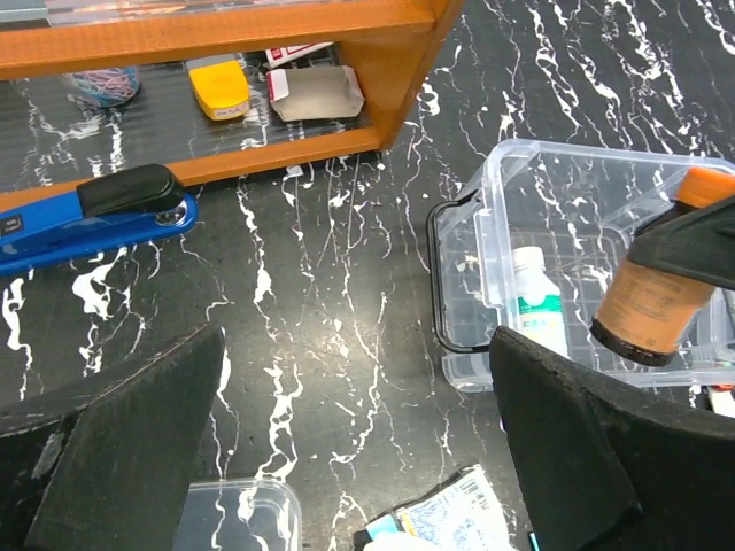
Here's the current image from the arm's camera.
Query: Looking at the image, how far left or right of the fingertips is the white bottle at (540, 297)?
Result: Right 14.6 cm
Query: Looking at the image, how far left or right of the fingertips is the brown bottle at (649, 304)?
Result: Right 14.6 cm
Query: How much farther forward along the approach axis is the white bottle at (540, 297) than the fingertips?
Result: Roughly 13.9 cm
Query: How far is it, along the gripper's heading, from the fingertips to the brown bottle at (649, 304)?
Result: Roughly 5.3 cm
